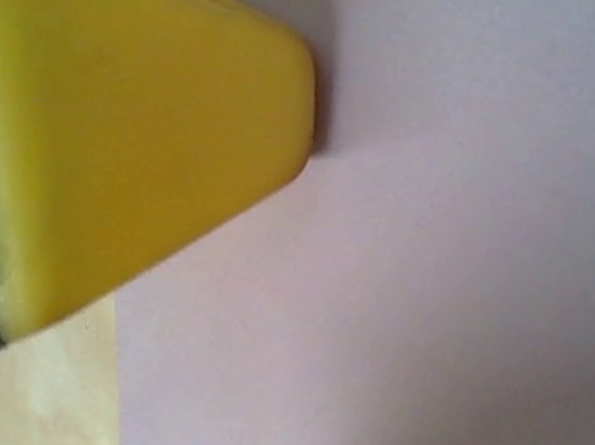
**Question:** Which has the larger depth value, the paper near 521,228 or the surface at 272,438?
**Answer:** The more distant is the surface at 272,438.

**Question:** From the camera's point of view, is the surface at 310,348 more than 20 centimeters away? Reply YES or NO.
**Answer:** NO.

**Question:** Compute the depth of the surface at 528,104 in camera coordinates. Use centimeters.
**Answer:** Maybe 6.8 centimeters.

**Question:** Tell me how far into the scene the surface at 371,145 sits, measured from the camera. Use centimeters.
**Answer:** 8.1 centimeters.

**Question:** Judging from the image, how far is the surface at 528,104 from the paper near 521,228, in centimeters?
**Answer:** Looks like 1.2 centimeters.

